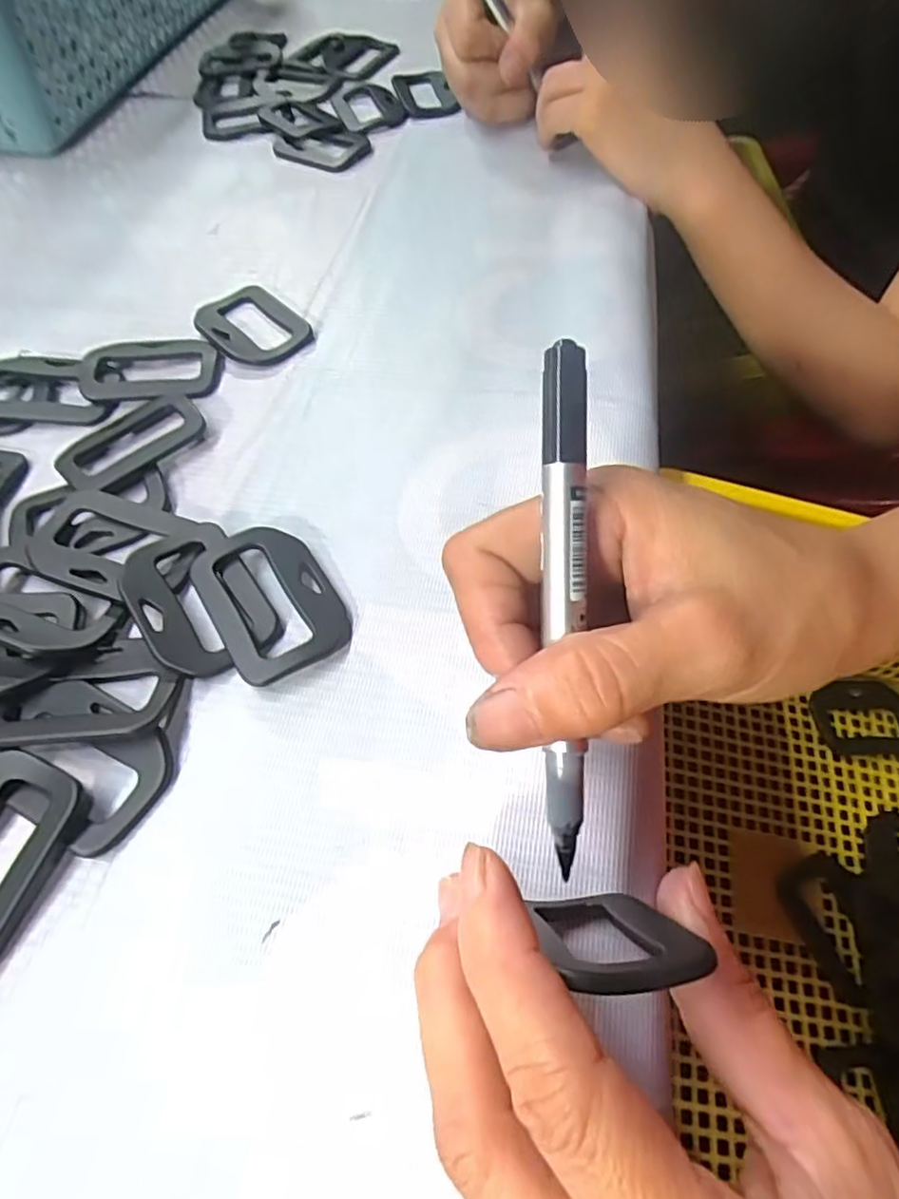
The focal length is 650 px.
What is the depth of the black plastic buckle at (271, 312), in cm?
31.9
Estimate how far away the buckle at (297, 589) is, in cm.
23.2
